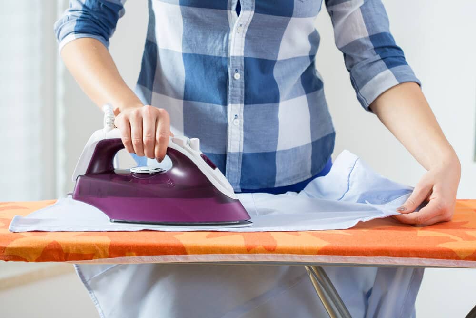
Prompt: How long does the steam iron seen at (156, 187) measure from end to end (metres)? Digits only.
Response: 0.27

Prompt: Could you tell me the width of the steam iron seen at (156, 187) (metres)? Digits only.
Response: 0.13

